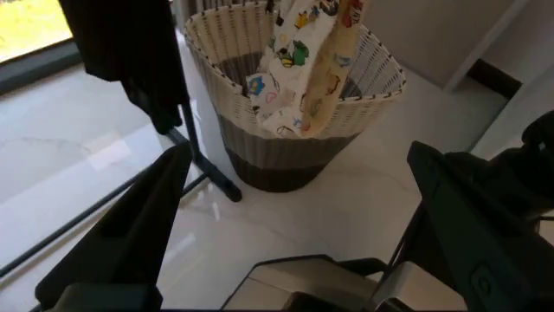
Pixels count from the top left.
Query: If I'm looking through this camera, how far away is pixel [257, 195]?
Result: 92 centimetres
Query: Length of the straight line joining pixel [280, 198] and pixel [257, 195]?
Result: 7 centimetres
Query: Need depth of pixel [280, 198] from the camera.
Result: 91 centimetres
